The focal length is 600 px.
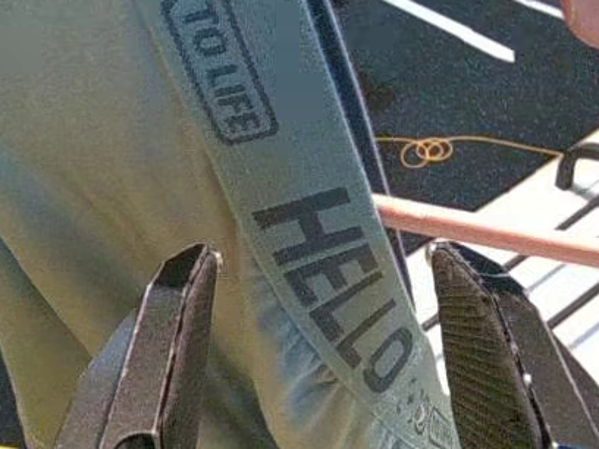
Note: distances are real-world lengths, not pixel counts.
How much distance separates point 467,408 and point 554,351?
0.017 m

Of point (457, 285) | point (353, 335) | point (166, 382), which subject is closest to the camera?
point (166, 382)

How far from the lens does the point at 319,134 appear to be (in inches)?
4.97

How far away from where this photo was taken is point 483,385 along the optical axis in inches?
3.36

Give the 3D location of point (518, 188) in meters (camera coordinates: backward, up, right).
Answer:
(-1.091, 0.066, 0.394)

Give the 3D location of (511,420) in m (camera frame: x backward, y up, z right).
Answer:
(-0.076, -0.024, 0.026)

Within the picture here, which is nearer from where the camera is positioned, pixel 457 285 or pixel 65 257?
pixel 457 285

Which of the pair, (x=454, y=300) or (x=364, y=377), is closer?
(x=454, y=300)

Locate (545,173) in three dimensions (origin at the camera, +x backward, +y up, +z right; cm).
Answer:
(-109.8, 9.3, 44.5)

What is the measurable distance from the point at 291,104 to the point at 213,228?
0.039 meters

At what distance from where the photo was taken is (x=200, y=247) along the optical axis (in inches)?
4.58

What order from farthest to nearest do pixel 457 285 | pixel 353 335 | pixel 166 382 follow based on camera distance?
1. pixel 353 335
2. pixel 457 285
3. pixel 166 382

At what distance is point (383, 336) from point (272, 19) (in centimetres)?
7.8

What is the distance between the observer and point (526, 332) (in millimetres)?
82

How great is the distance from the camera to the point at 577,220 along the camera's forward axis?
0.957 meters

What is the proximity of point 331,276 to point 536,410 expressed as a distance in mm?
68

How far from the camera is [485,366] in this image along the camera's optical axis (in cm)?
8.6

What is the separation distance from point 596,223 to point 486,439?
1.058 metres

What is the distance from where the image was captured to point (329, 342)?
0.481 ft

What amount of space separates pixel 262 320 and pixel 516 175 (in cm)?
104.5

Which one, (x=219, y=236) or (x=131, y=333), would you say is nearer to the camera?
(x=131, y=333)

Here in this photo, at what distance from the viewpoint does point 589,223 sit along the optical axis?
3.381ft

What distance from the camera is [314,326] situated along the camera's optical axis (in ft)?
0.472
